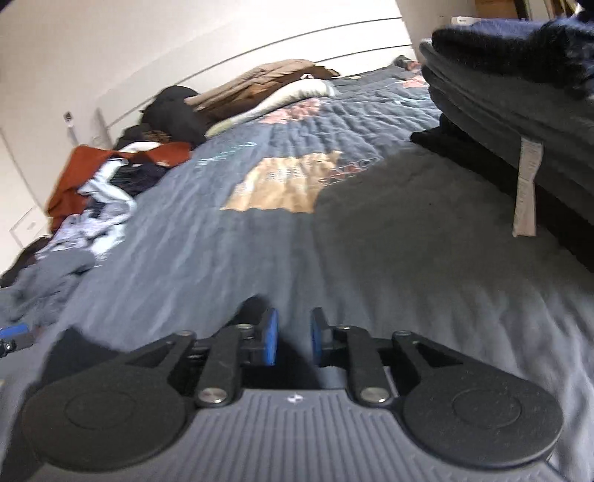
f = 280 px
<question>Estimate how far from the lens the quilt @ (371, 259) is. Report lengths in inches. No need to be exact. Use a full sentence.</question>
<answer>The quilt @ (371, 259) has a depth from the camera of 10in.</answer>
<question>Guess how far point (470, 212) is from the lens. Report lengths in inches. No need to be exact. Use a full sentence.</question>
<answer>Point (470, 212) appears at a camera distance of 9in.</answer>
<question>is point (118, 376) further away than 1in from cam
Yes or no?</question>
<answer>Yes.</answer>
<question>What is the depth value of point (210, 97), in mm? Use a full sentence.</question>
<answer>Point (210, 97) appears at a camera distance of 924mm.</answer>
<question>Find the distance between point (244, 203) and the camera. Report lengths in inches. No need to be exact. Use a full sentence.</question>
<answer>From the viewpoint of this photo, point (244, 203) is 17in away.</answer>
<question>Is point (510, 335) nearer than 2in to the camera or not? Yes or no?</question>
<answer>No.</answer>
